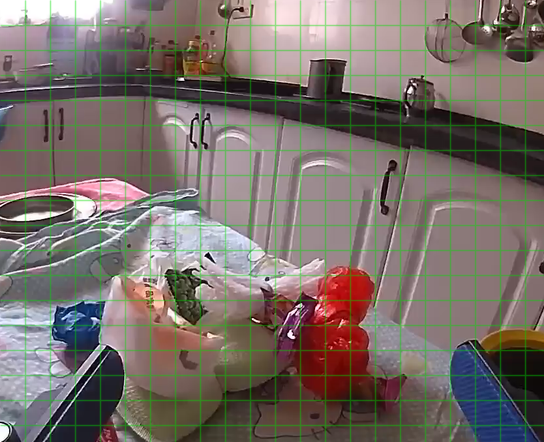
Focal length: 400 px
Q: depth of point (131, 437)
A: 23.0 cm.
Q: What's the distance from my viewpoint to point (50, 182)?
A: 144.5 cm.
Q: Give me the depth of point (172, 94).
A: 147.8 cm.
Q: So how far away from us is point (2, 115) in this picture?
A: 116.2 cm.
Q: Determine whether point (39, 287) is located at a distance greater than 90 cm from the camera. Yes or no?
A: No.
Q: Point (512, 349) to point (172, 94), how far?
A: 140.9 cm.
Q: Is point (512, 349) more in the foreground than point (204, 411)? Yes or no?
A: No.
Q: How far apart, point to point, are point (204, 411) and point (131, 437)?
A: 5.5 cm.
